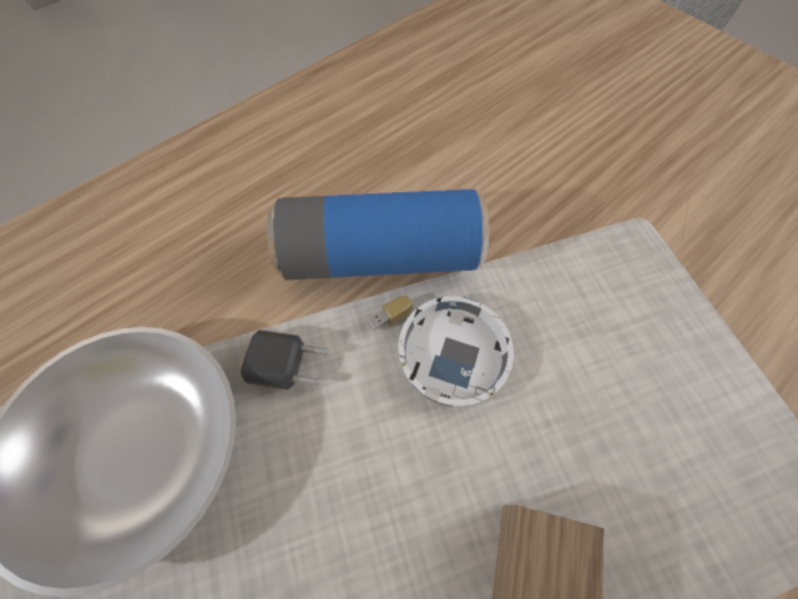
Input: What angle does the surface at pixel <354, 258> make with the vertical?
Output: 23 deg.
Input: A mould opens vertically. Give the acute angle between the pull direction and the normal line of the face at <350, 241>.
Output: 42 deg.
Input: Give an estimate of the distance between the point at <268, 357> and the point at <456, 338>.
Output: 12cm.
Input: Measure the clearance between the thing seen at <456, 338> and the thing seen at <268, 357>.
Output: 4cm.
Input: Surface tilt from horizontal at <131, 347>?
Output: 50 deg.
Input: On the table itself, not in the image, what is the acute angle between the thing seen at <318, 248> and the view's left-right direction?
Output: 4 deg.
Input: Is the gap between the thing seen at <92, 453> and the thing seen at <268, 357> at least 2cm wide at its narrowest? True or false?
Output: False.
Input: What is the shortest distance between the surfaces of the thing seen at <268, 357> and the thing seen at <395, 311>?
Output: 3cm.
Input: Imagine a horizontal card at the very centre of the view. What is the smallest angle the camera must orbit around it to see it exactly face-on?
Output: 26 deg.
